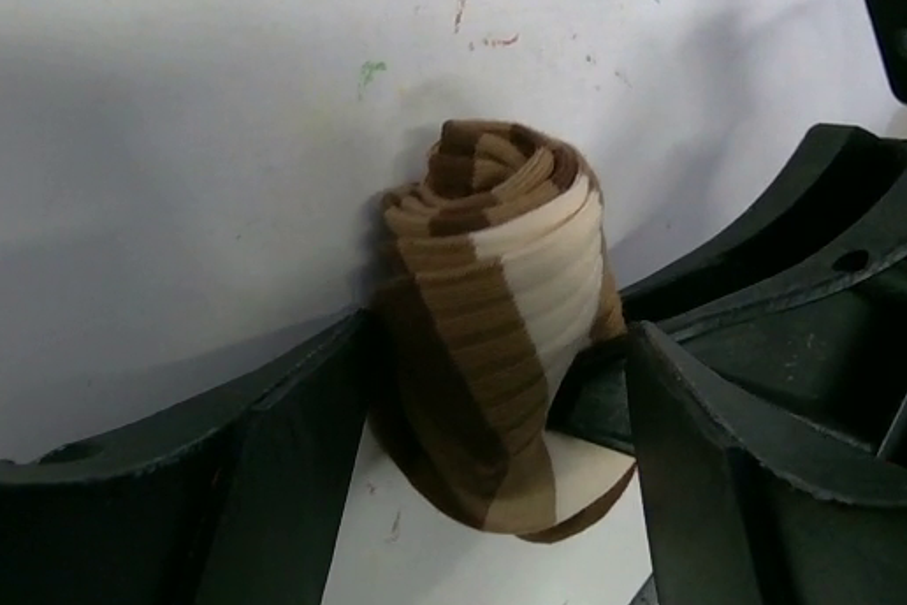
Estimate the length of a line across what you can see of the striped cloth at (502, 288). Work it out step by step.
Physical span ≈ 9.3 cm
Edge pixels: (500, 123), (506, 531)
Span in the image = sqrt((506 - 500)^2 + (531 - 123)^2) = 408 px
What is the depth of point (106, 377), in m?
0.113
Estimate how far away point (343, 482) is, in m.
0.134
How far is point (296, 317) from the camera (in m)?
0.140
